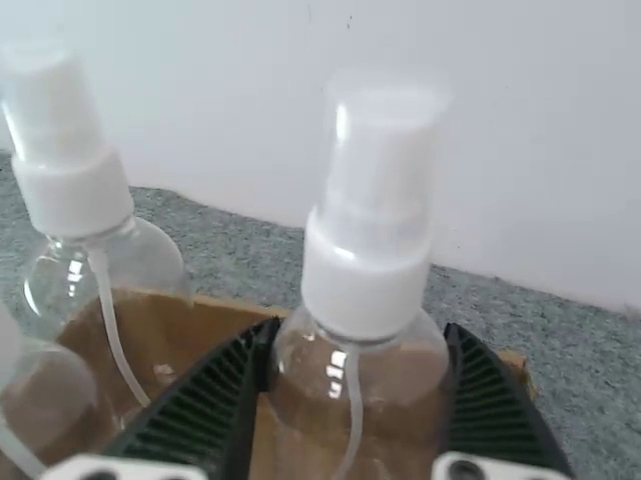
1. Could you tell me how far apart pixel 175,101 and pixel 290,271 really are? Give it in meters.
~0.144 m
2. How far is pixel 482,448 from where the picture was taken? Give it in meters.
~0.081 m
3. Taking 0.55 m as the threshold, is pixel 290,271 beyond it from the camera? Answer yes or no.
no
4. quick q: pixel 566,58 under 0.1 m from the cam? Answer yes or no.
no
